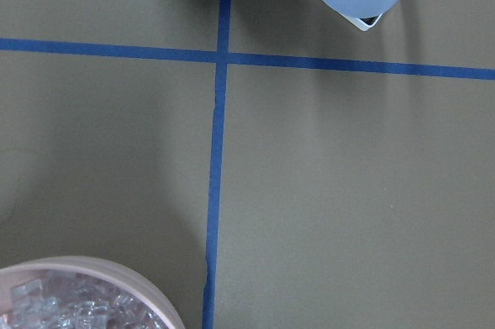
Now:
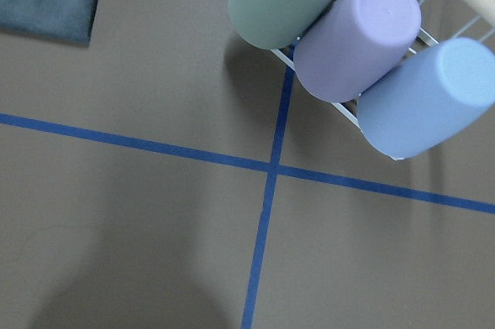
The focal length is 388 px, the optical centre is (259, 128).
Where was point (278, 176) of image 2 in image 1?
[228, 66]
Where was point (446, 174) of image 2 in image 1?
[424, 41]
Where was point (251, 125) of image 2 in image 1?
[190, 10]
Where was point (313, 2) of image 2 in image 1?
out of view
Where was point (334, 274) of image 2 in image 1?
[303, 165]
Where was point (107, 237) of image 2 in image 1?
[45, 157]
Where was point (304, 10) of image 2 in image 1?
out of view
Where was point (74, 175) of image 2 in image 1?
out of view
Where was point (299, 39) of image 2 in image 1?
out of view
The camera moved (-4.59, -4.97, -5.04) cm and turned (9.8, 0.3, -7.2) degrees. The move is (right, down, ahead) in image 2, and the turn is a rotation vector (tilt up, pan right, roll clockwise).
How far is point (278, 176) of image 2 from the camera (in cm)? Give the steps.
In image 1: (228, 66)
Lens distortion: small
Corrected for the turn = (228, 66) rotated by (-9.8, -0.3, 7.2) degrees = (230, 129)
Disparity in x = 230 - 278 = -48 px
Pixels from centre = 230 - 259 = -29 px
Depth = (focal length × move right - pixels from centre × move ahead) / disparity = (388 × (-4.59) - (-29) × (-5.04)) / (-48) = (-1780.92 - 146.16) / (-48) = -1927.08 / (-48) = 40.1 cm
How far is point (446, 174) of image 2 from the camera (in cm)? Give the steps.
In image 1: (424, 41)
Lens distortion: small
Corrected for the turn = (424, 41) rotated by (-9.8, -0.3, 7.2) degrees = (424, 129)
Disparity in y = 129 - 174 = -45 px
Pixels from centre = 129 - 128 = 1 px
Depth = (focal length × move down - pixels from centre × move ahead) / disparity = (388 × (-4.97) - 1 × (-5.04)) / (-45) = (-1928.36 - (-5.04)) / (-45) = -1923.32 / (-45) = 42.7 cm
